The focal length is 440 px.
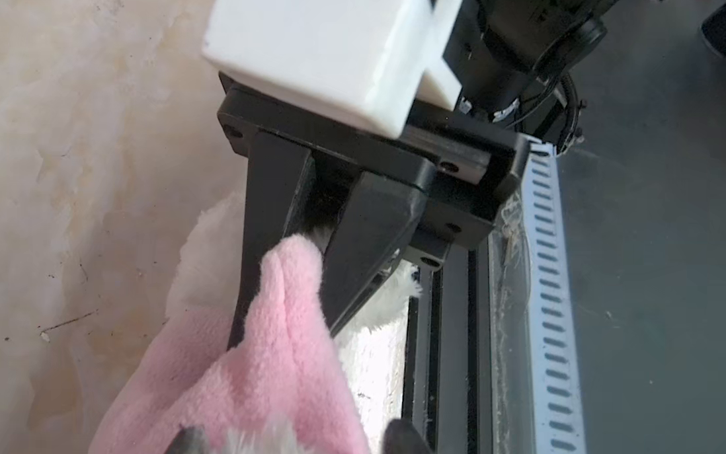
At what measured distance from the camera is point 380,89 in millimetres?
63

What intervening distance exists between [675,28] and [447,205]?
0.606 m

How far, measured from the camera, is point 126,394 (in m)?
0.129

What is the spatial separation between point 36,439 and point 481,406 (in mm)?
281

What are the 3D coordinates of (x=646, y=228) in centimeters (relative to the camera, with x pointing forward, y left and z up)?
(44.6, -24.7, 0.1)

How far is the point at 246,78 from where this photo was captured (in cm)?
6.6

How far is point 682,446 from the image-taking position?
1.217 ft

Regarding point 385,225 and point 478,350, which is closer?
point 385,225

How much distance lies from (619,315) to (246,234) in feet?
1.186

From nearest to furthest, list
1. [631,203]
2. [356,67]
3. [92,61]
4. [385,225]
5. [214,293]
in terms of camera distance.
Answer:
[356,67], [385,225], [214,293], [92,61], [631,203]

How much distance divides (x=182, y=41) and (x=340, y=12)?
362mm

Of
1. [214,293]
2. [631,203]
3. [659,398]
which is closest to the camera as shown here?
[214,293]

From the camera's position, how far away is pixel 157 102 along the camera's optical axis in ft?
1.093

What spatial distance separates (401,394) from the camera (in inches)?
12.47

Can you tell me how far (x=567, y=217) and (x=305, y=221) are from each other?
33.7 cm

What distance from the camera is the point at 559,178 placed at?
43.6 centimetres

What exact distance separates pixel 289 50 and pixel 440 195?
96mm

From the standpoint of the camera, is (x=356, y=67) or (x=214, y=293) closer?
(x=356, y=67)

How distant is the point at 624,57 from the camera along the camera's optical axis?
1.771ft

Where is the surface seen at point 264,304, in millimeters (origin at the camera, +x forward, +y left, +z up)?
(116, 27, -19)

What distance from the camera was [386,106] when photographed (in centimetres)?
6.8

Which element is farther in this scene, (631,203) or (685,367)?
(631,203)

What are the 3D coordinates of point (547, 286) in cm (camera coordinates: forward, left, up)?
(38.6, -14.2, -4.3)
